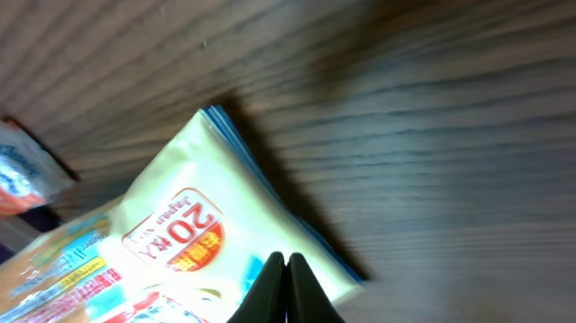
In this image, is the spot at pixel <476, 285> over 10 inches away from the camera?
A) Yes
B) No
B)
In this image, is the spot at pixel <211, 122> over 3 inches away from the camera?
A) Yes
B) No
A)
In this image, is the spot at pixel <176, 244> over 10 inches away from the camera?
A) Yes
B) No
B)
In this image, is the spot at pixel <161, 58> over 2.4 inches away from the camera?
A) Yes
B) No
A)
